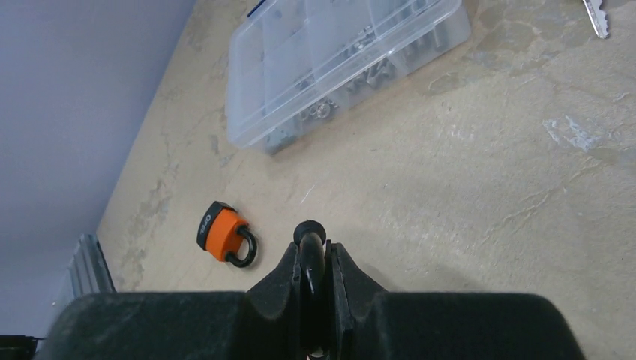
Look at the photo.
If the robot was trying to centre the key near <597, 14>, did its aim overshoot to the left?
yes
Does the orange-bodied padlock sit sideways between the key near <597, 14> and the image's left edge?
yes
